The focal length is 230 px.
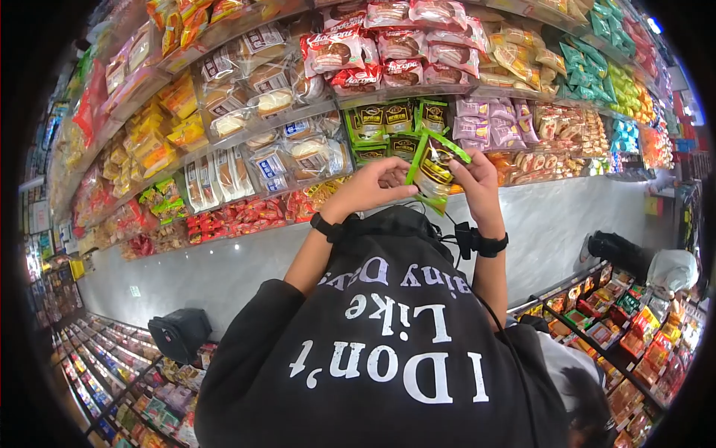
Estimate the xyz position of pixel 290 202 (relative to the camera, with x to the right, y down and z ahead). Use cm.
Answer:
(-29.4, -9.7, 84.2)

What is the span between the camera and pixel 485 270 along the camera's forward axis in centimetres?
37.6

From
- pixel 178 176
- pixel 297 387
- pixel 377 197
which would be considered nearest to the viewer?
pixel 297 387

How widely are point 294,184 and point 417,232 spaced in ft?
1.27

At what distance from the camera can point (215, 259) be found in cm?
162.7

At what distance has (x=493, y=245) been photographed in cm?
35.4

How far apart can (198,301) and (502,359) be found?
2.36 m

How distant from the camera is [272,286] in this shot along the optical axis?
36.8 centimetres

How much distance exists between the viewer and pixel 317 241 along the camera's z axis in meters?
0.38

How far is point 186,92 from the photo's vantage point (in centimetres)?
35.0

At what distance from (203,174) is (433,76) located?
0.73 meters

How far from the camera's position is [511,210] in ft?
4.63

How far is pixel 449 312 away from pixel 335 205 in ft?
0.78

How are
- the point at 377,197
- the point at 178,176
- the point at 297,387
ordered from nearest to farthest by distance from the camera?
the point at 297,387, the point at 377,197, the point at 178,176

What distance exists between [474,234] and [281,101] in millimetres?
447

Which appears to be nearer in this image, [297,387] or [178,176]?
[297,387]

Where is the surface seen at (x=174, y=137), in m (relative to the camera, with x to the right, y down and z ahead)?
(-0.481, -0.227, 0.386)

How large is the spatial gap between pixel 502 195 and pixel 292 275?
1609 millimetres

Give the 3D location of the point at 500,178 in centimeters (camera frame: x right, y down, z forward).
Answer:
(52.4, -19.6, 77.7)

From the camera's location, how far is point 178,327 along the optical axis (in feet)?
4.31

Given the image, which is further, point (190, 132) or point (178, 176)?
point (178, 176)

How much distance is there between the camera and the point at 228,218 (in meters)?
0.80
